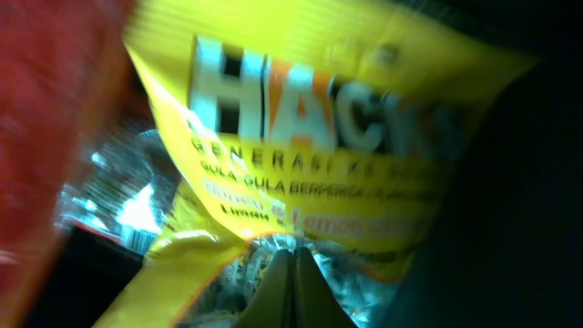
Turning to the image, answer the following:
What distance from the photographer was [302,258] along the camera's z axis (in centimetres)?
8.5

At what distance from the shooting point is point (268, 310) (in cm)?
6.1

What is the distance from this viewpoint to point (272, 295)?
6.7cm

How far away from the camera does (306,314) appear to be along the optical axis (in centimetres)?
5.8

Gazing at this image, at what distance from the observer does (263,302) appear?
0.064m
